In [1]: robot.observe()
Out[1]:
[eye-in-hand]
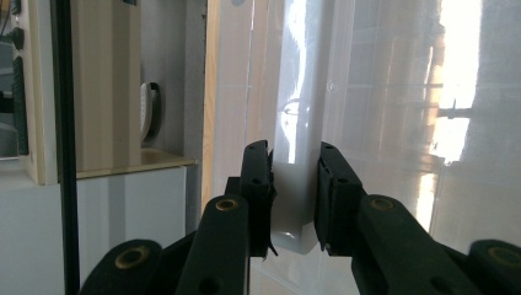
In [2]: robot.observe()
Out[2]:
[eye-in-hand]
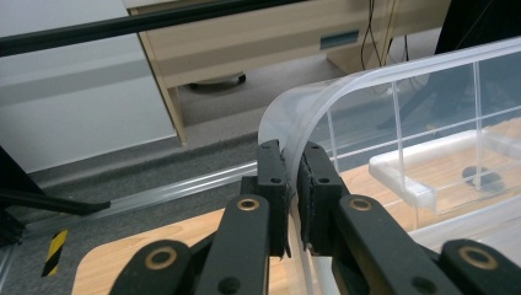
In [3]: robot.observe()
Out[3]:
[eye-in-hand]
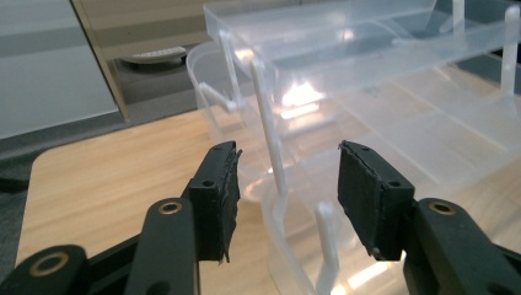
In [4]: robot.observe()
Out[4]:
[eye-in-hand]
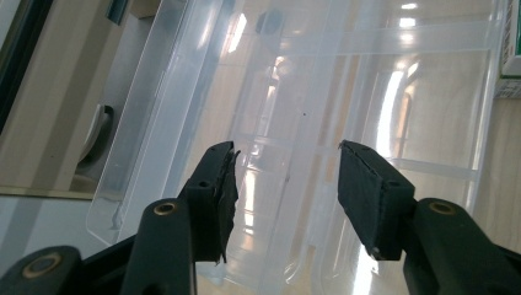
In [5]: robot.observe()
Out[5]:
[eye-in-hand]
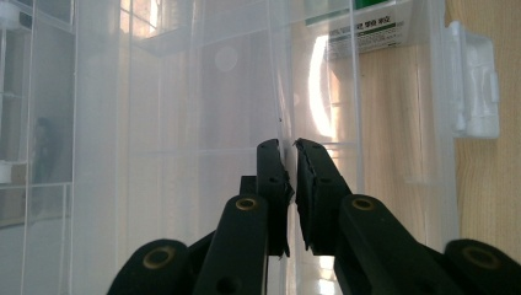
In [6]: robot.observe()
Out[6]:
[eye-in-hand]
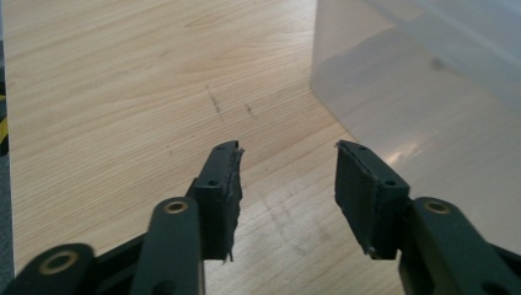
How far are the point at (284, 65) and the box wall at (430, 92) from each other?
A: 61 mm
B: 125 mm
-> B
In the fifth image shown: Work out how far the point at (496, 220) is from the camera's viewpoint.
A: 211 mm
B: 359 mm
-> A
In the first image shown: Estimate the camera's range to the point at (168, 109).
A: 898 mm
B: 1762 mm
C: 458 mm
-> B
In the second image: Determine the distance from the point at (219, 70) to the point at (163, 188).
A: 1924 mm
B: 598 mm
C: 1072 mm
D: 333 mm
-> B
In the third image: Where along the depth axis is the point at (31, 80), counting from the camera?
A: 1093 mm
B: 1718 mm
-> A
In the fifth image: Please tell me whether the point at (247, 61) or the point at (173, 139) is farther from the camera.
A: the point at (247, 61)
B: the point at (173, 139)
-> B
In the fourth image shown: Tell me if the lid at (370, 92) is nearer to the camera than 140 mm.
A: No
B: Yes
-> A
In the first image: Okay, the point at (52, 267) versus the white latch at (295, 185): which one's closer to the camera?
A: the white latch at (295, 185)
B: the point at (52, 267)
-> A
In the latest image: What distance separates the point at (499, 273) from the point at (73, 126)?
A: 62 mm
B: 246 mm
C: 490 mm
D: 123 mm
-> B
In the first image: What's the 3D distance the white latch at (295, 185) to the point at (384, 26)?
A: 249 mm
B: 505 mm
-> A
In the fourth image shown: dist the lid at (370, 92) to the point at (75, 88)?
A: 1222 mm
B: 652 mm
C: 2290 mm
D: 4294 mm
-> A
